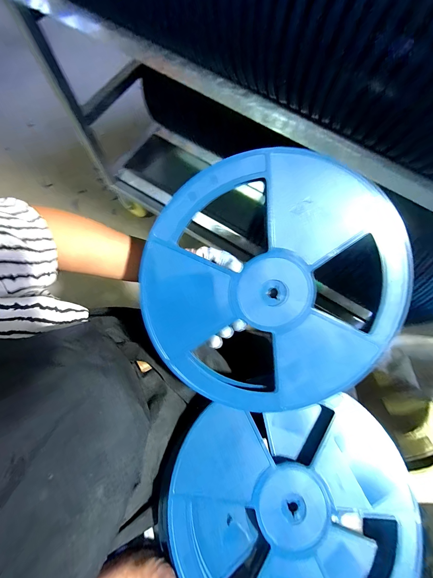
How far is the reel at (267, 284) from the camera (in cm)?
29.9
